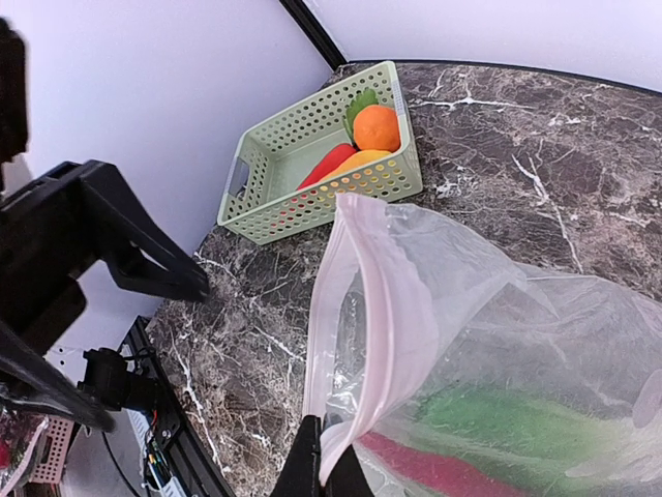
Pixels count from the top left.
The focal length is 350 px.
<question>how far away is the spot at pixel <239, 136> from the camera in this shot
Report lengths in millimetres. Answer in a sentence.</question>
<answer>From the lens, the spot at pixel <239, 136> is about 690 millimetres away.</answer>
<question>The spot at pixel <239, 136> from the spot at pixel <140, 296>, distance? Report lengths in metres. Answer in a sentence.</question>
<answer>The direct distance between the spot at pixel <239, 136> and the spot at pixel <140, 296> works out to 0.391 metres.</answer>
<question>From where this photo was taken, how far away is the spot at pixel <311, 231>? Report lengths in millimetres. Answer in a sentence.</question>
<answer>The camera is separated from the spot at pixel <311, 231> by 503 millimetres.</answer>
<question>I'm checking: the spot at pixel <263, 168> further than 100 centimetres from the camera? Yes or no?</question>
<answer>No</answer>
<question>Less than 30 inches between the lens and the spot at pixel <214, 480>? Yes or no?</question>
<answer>Yes</answer>
